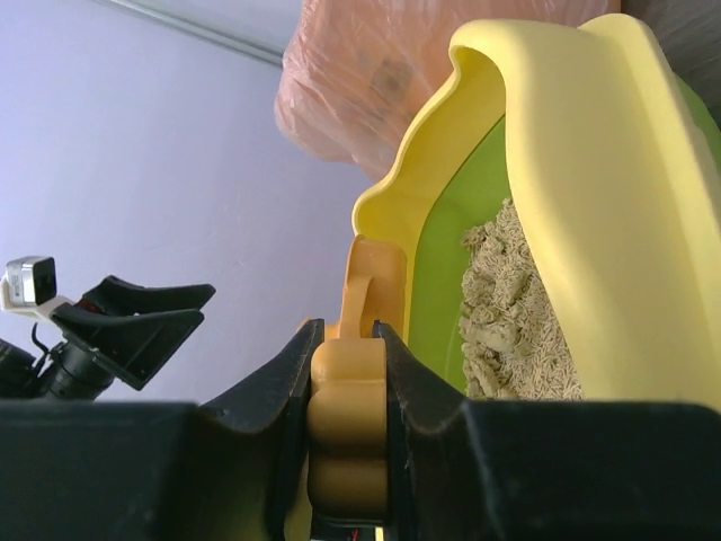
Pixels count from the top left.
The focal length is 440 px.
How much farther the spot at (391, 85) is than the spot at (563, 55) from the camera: 13 cm.
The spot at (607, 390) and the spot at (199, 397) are 84 cm apart.
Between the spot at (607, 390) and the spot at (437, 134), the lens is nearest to the spot at (607, 390).
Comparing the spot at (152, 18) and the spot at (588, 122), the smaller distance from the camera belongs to the spot at (588, 122).
